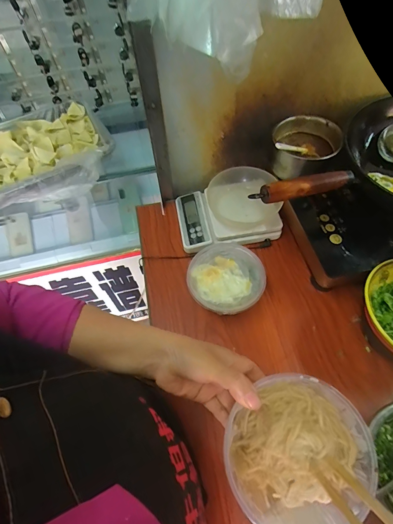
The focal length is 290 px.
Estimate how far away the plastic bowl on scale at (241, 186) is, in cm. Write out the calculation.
Endpoints: (208, 203), (281, 203)
Physical size ≈ 16.3 cm
Size in the image = 281 - 208 = 73 px
Depth = focal length · physical size / size in the image = 290 · 16.3 / 73 = 64.8 cm
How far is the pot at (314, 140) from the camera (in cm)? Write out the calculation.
Endpoints: (271, 137), (343, 137)
Physical size ≈ 14.8 cm
Size in the image = 343 - 271 = 72 px
Depth = focal length · physical size / size in the image = 290 · 14.8 / 72 = 59.6 cm
